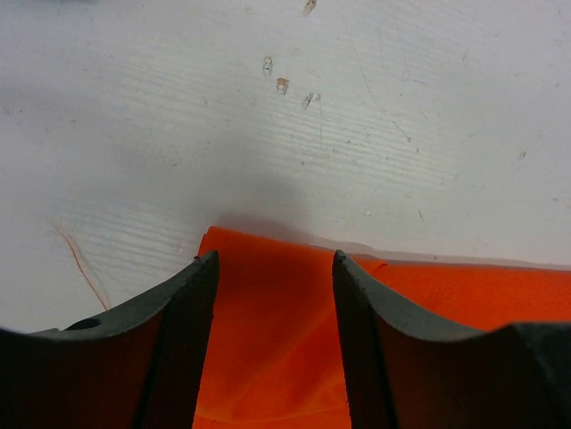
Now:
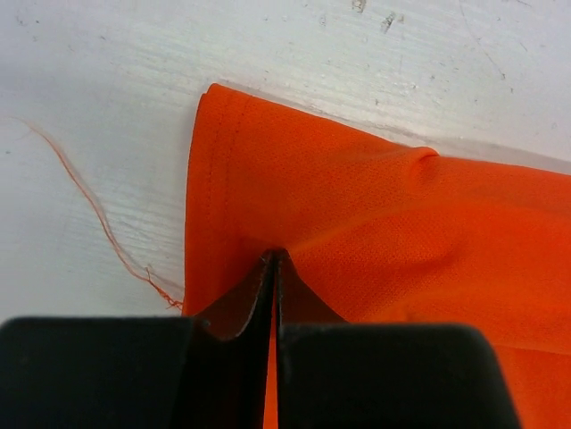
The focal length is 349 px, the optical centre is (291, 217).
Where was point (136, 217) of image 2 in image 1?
[104, 262]
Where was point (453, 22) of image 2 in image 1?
[362, 98]
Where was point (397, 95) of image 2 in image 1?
[319, 157]
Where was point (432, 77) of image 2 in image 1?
[348, 142]
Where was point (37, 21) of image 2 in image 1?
[21, 111]
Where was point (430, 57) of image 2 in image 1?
[345, 126]
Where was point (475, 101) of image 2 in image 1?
[386, 160]
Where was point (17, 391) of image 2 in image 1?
on the gripper
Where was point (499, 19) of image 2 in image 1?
[400, 95]
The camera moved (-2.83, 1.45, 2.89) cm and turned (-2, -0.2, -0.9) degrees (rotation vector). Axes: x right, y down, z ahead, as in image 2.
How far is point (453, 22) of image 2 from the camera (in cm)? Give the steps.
Same point in image 1: (362, 98)
Lens distortion: small
Without the rotation = (362, 98) rotated by (2, 0.2, 0.9) degrees = (366, 85)
Parallax in x = 366 - 453 = -87 px
Pixels from centre = 366 - 291 = 75 px
Depth = (focal length · move right - pixels from centre · move ahead) / parallax = (349 · (-2.83) - 75 · 2.89) / (-87) = (-987.67 - 216.75) / (-87) = -1204.42 / (-87) = 13.8 cm
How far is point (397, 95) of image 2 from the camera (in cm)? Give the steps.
Same point in image 1: (319, 157)
Lens distortion: small
Without the rotation = (319, 157) rotated by (2, 0.2, 0.9) degrees = (321, 145)
Parallax in x = 321 - 397 = -76 px
Pixels from centre = 321 - 291 = 30 px
Depth = (focal length · move right - pixels from centre · move ahead) / parallax = (349 · (-2.83) - 30 · 2.89) / (-76) = (-987.67 - 86.7) / (-76) = -1074.37 / (-76) = 14.1 cm
